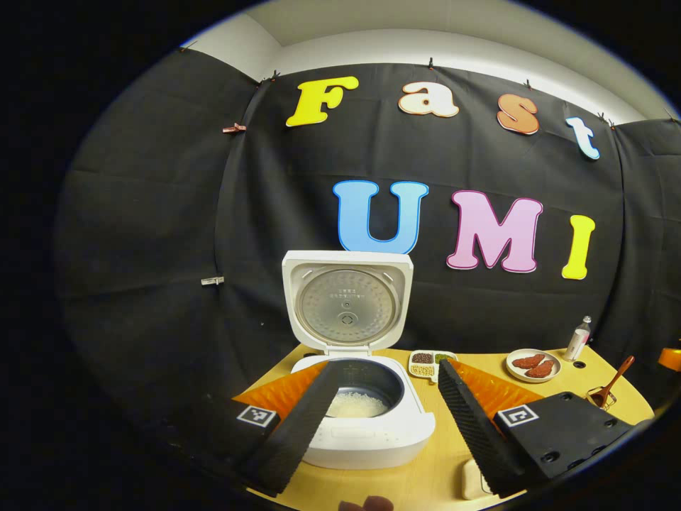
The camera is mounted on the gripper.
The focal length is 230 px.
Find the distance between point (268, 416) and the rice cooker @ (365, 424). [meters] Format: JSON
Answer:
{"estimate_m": 0.259}
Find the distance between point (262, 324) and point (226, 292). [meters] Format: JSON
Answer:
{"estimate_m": 0.218}
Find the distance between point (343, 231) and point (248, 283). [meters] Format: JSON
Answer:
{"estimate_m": 0.462}
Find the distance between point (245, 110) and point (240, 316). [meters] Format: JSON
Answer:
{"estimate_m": 1.067}
